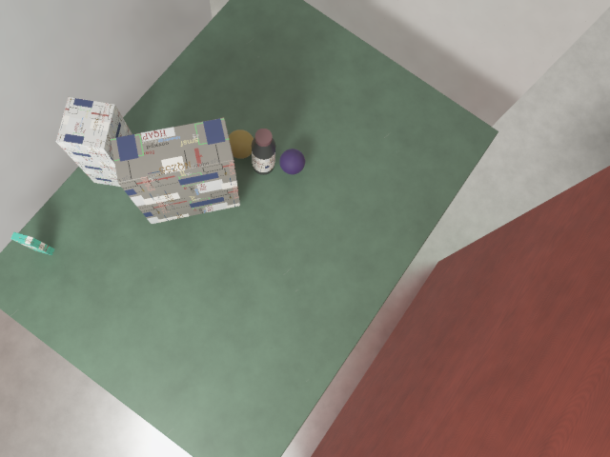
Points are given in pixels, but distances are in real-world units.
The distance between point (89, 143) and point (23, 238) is 8.4in.
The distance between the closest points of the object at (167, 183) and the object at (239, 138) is 0.9in.
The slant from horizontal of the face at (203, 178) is 90 deg.
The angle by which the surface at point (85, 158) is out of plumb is 0 deg.
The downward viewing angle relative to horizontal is 75 deg.
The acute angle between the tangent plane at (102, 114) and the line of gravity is 90 deg.
